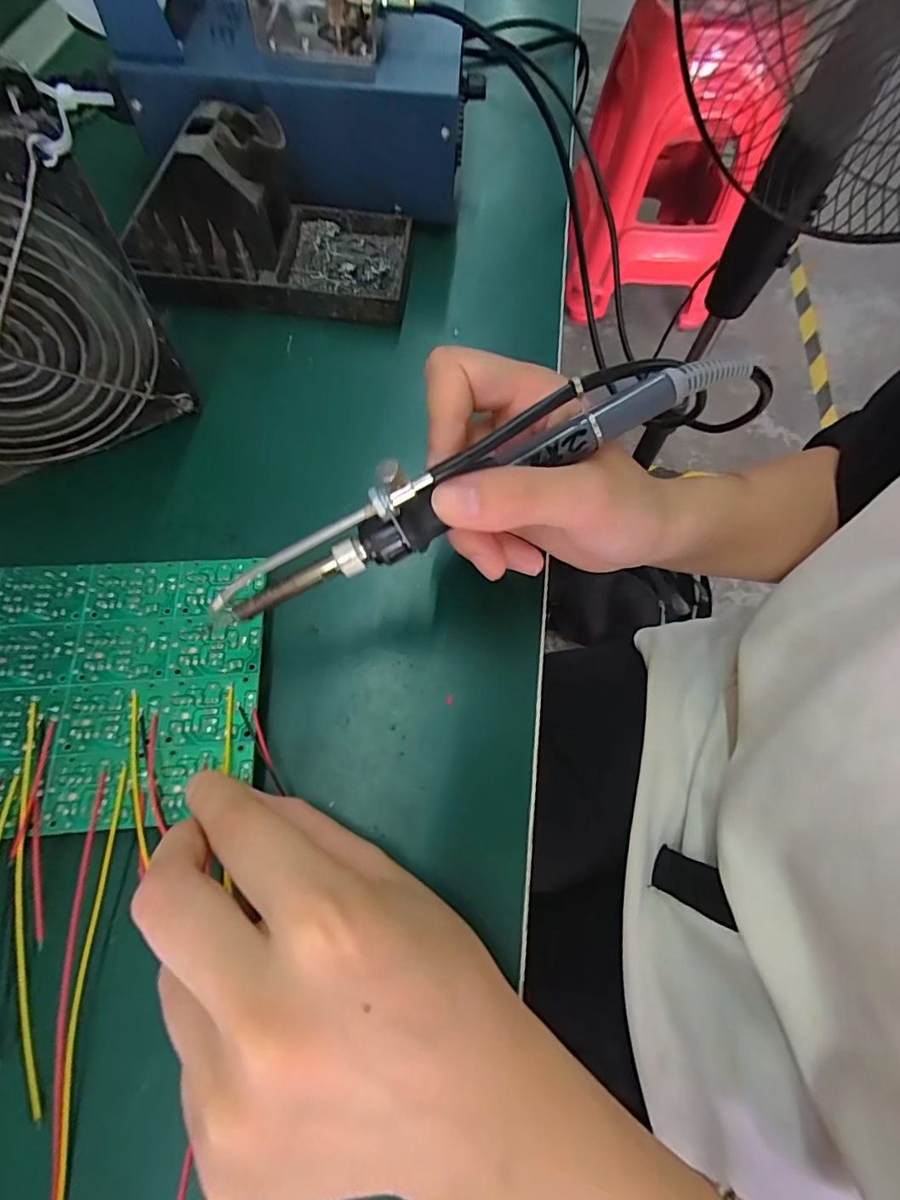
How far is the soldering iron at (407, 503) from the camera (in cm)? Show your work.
Edges: (212, 620), (739, 362)
Actual size parallel to the image plane: about 20.3 cm
Apparent size = sqrt((739 - 212)^2 + (620 - 362)^2) = 587 px
Focal length: about 520 px
Depth = focal length * actual size / apparent size = 520 * 20.3 / 587 = 18.0 cm
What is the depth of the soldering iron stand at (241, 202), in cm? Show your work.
Edges: (123, 235), (411, 235)
Actual size parallel to the image plane: about 15.5 cm
Apparent size = 411 - 123 = 288 px
Depth = focal length * actual size / apparent size = 520 * 15.5 / 288 = 28.0 cm
